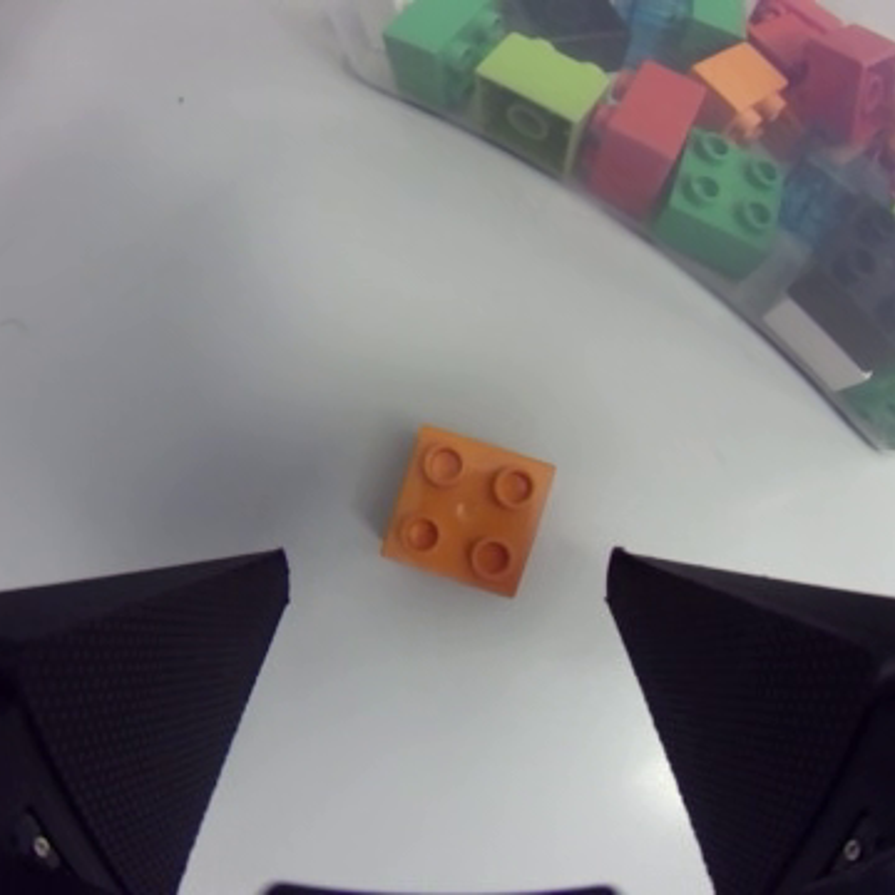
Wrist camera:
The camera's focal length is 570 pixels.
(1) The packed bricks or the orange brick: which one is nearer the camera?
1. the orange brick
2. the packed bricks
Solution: 2
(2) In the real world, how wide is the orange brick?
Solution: 0.032 meters
